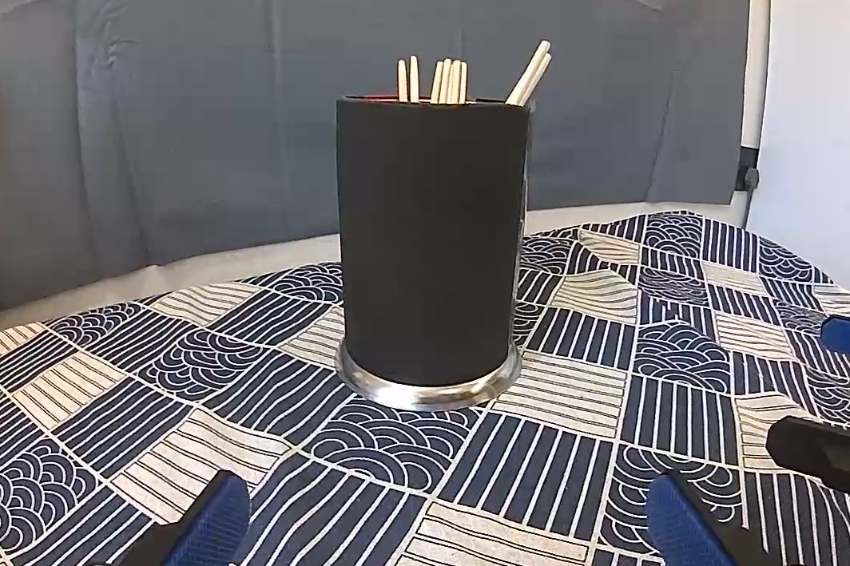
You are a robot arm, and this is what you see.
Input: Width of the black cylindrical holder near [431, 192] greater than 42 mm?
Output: yep
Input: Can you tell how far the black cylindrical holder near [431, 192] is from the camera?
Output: 0.22 m
